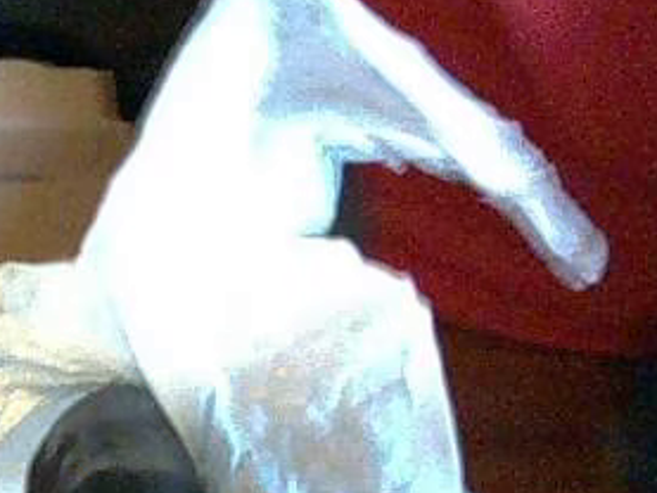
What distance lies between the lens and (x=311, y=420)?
73 mm

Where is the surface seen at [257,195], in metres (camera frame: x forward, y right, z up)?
(0.096, -0.007, 0.005)

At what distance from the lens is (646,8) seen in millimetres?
371

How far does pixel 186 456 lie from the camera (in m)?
0.076

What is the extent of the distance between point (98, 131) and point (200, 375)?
0.462 metres

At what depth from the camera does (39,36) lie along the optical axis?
0.522 metres

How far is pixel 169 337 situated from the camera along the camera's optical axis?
0.080m

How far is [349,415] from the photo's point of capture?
7.2cm

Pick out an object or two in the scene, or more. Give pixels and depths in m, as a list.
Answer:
- red cushion [556, 13]: 0.378 m
- crumpled white tissue [290, 318]: 0.080 m

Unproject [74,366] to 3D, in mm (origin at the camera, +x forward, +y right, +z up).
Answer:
(93, -26, -12)

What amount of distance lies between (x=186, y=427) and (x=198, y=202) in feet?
0.080

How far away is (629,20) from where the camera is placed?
1.237 ft

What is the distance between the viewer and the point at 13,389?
0.094 meters
